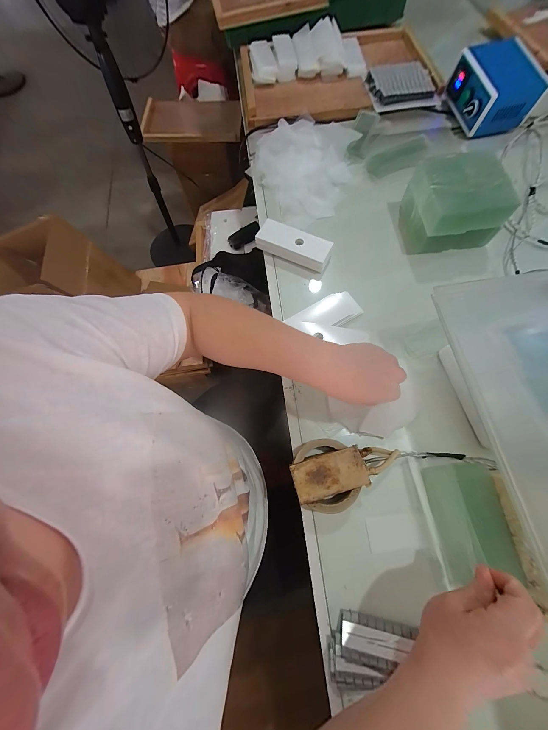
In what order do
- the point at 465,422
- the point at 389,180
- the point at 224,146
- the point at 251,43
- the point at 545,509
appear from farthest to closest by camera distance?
the point at 224,146, the point at 251,43, the point at 389,180, the point at 465,422, the point at 545,509

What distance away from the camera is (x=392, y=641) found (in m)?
0.30

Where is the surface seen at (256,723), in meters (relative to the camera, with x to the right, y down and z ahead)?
(-0.041, 0.834, 0.566)

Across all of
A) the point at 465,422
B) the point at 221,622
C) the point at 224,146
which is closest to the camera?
the point at 221,622

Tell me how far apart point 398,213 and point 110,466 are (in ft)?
2.16

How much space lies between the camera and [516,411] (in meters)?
0.33

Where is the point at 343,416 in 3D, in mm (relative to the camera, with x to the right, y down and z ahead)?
(109, 82, 383)

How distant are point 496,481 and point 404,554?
0.515ft

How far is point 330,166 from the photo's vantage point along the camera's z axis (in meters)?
0.54

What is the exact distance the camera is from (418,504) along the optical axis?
1.144 feet

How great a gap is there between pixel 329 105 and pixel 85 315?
780 millimetres

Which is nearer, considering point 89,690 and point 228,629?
point 89,690

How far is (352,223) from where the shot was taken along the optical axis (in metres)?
0.52

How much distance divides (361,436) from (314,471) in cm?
9.9

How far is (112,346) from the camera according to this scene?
0.23m

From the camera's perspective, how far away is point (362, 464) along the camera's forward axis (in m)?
0.34

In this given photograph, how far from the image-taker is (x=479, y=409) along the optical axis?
0.36m

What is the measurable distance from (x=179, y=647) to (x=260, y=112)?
0.94m

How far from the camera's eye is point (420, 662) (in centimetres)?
22.6

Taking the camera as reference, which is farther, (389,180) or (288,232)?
(389,180)

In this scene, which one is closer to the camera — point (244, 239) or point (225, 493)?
point (225, 493)

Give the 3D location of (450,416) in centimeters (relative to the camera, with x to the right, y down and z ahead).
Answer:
(28.3, 8.3, 39.0)

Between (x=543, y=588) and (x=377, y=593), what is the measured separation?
0.18 metres
